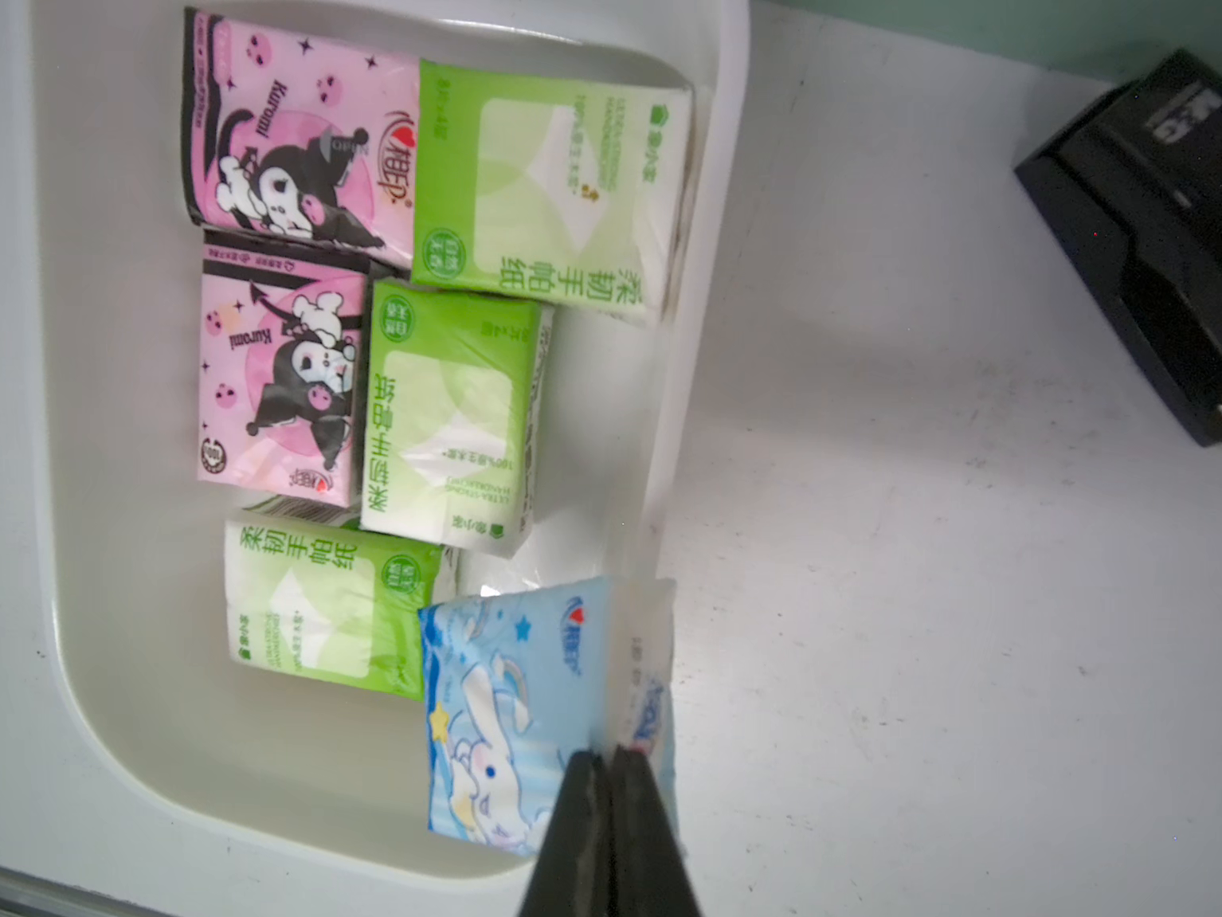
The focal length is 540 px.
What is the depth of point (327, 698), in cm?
18.8
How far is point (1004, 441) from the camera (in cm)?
17.8
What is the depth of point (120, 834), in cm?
24.8
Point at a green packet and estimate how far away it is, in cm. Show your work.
Location: (329, 589)
Edge pixels: (315, 678), (349, 511)
Size in the image = √((349 - 315)² + (678 - 511)²) = 170 px
Physical size ≈ 5.1 cm
Depth = focal length × physical size / size in the image = 540 × 5.1 / 170 = 16.2 cm
